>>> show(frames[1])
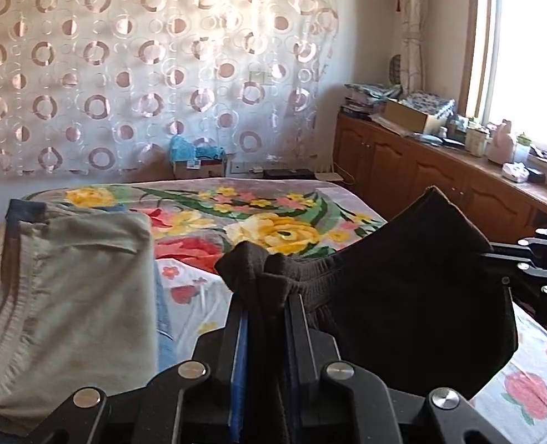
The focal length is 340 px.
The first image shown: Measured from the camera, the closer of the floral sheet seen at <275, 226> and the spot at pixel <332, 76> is the floral sheet seen at <275, 226>.
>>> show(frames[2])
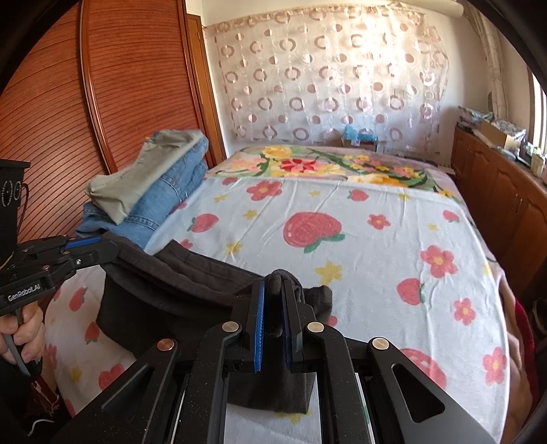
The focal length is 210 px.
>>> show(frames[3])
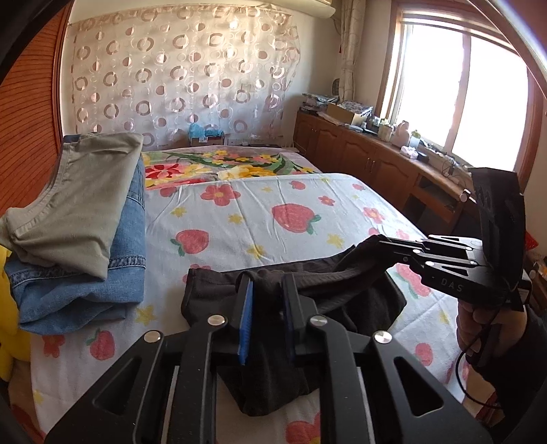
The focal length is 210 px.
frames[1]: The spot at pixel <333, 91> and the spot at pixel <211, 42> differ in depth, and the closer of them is the spot at pixel <211, 42>.
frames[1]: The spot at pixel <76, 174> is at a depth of 5.5 feet.
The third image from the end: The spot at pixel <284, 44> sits 5.9 feet from the camera.
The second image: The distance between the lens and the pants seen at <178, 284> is 0.5 feet.
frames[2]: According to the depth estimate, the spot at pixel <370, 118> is 4.9 feet from the camera.
